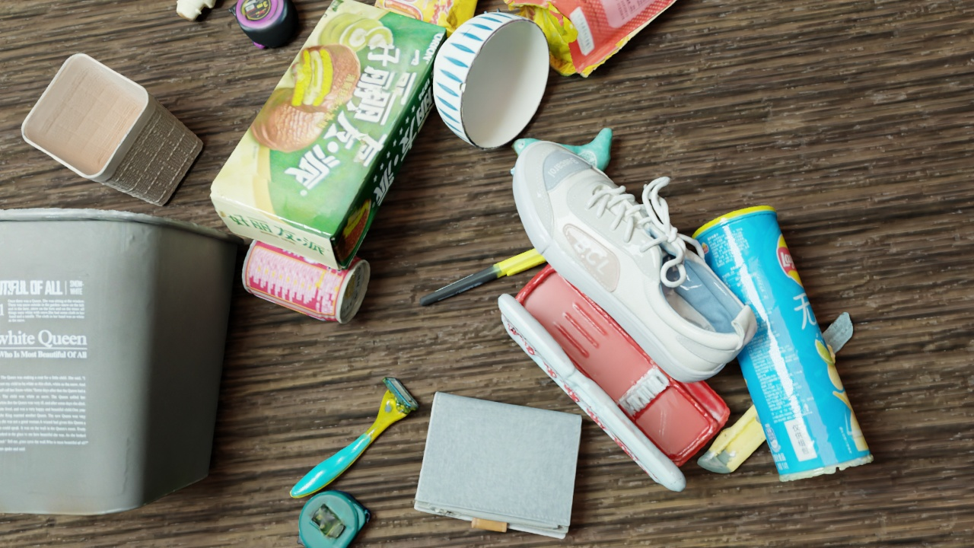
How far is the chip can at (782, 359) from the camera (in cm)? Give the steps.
Edge pixels: (739, 210), (829, 474)
True size across the line of sight ≈ 22.6 cm
Size in pixels = √((829 − 739)² + (474 − 210)²) = 279 px
Focal length ≈ 700 px
Distance = focal length × true size / size in pixels = 700 × 22.6 / 279 = 56.7 cm
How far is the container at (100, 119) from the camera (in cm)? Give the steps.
Edge pixels: (45, 89), (184, 176)
True size across the line of sight ≈ 15.0 cm
Size in pixels = √((184 − 45)² + (176 − 89)²) = 164 px
Distance = focal length × true size / size in pixels = 700 × 15.0 / 164 = 64.0 cm
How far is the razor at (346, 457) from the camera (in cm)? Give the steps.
Edge pixels: (290, 492), (407, 390)
True size across the line of sight ≈ 13.6 cm
Size in pixels = √((407 − 290)² + (492 − 390)²) = 155 px
Distance = focal length × true size / size in pixels = 700 × 13.6 / 155 = 61.4 cm
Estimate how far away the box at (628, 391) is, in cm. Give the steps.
Edge pixels: (500, 296), (685, 483)
True size across the line of sight ≈ 21.5 cm
Size in pixels = √((685 − 500)² + (483 − 296)²) = 263 px
Distance = focal length × true size / size in pixels = 700 × 21.5 / 263 = 57.2 cm
